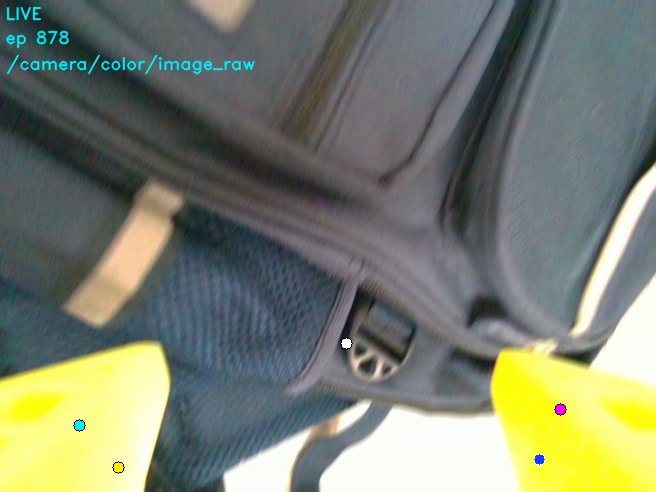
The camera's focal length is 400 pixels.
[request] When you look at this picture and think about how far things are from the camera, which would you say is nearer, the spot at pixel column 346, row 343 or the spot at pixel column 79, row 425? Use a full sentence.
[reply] Between the spot at pixel column 79, row 425 and the spot at pixel column 346, row 343, the nearer to the camera turns out to be the spot at pixel column 79, row 425.
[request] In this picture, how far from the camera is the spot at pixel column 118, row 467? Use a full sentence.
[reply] The distance from the camera to the spot at pixel column 118, row 467 is 0.075m.
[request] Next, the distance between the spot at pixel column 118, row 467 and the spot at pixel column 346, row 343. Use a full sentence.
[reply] The distance of the spot at pixel column 118, row 467 from the spot at pixel column 346, row 343 is about 0.093m.
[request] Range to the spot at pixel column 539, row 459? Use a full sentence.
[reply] As far as I can tell, the spot at pixel column 539, row 459 is 0.075m from the camera.
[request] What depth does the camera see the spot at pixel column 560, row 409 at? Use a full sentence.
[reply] Measured from the camera, the spot at pixel column 560, row 409 is 0.069m away.
